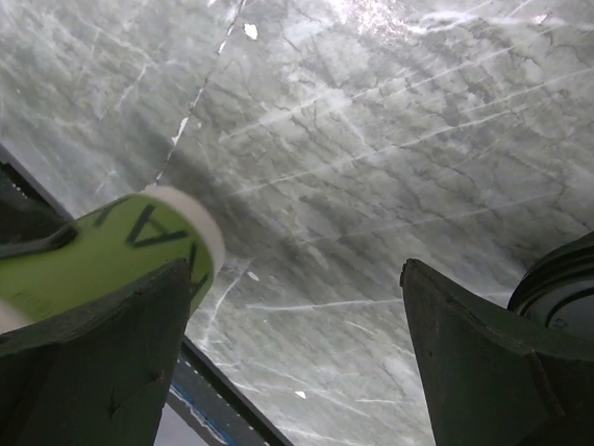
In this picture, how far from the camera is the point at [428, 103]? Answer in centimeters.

Around 14.4 cm.

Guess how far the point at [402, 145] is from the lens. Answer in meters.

Around 0.157 m.

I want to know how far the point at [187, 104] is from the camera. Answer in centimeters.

Around 20.9 cm.

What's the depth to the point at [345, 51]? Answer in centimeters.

Around 15.0 cm.

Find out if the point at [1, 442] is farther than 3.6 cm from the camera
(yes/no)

Yes.

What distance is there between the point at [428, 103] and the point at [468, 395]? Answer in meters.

Around 0.098 m.

